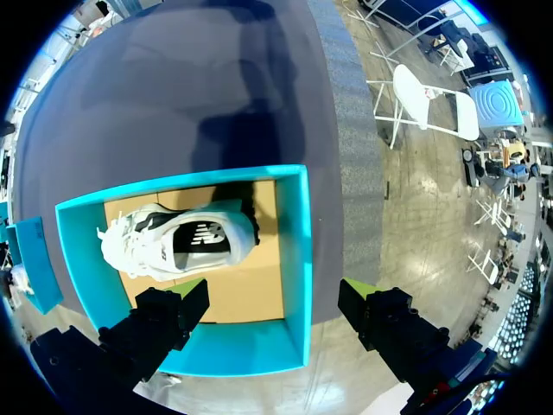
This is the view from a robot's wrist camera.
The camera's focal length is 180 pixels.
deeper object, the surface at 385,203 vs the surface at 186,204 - the surface at 385,203
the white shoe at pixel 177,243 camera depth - 0.25 m
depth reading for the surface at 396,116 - 0.82 m
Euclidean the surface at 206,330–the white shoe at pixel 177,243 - 0.20 m
